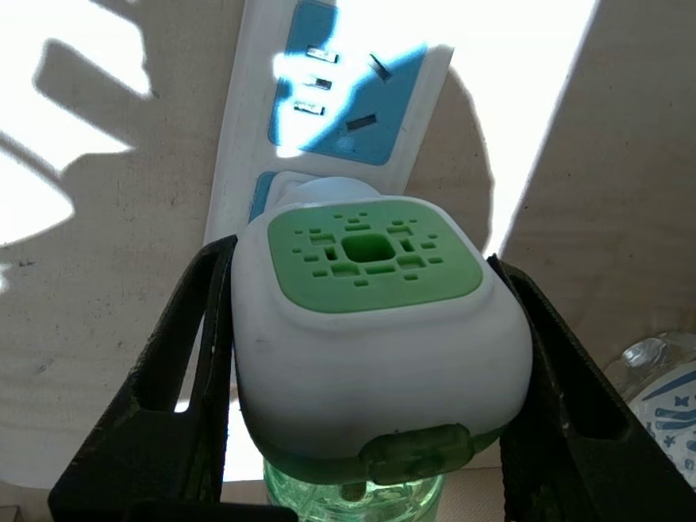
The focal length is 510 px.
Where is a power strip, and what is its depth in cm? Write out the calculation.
Pixel: (339, 72)
Endpoints: (224, 110), (421, 142)
Size in pixels = √((421 - 224)² + (142 - 110)²) = 200 px
Actual size ≈ 6.5 cm
Distance from the camera = focal length × actual size / size in pixels = 510 × 6.5 / 200 = 16.6 cm
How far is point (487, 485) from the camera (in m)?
0.28
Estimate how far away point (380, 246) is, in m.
0.10
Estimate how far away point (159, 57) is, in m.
0.15
